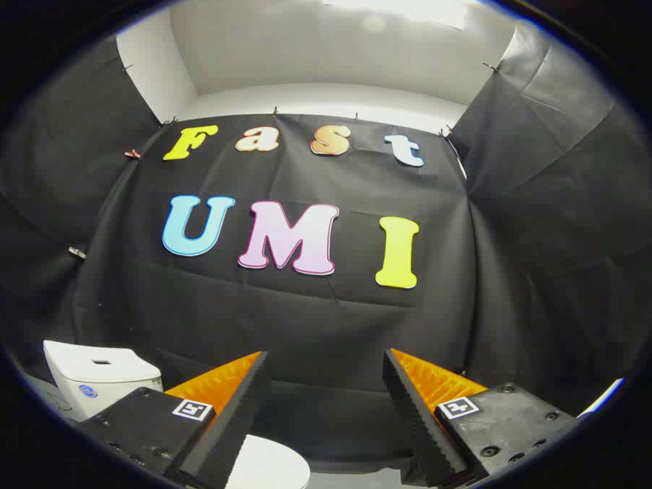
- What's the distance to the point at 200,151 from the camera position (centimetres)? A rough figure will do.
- roughly 119 centimetres
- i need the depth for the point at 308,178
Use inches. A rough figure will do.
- roughly 42 inches
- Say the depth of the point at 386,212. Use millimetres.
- roughly 974 millimetres
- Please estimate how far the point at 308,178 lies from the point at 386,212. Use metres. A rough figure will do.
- roughly 0.40 metres
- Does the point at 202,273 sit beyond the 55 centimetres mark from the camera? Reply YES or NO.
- YES
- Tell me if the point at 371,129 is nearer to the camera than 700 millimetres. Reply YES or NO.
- NO
